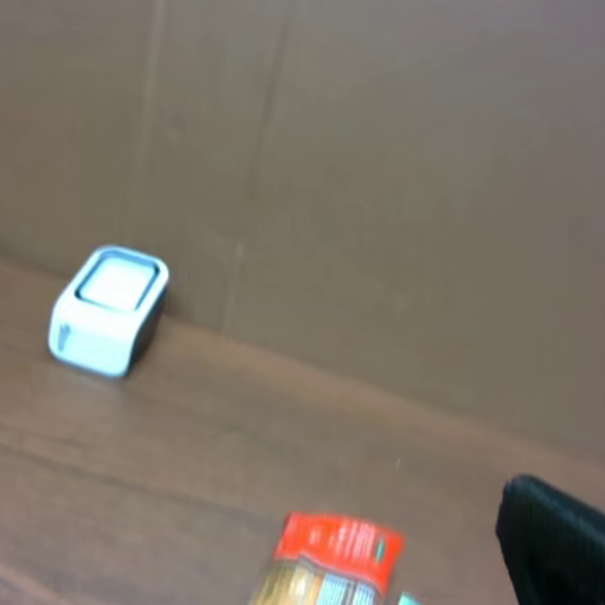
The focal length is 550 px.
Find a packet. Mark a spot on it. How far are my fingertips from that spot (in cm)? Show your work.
Where the fingertips would meet: at (239, 500), depth: about 9.5 cm
Packet: at (336, 552), depth: about 36.5 cm
Ahead = object depth - fingertip depth = 36.5 - 9.5 = 27.0 cm
Right of the fingertips: about 6.5 cm
Down from the fingertips: about 13.5 cm
Straight-line distance = sqrt(ahead^2 + right^2 + down^2) = sqrt(27.0^2 + 6.5^2 + 13.5^2) = 30.9 cm
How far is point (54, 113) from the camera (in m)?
0.667
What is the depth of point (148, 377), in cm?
57.9
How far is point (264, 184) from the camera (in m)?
0.616
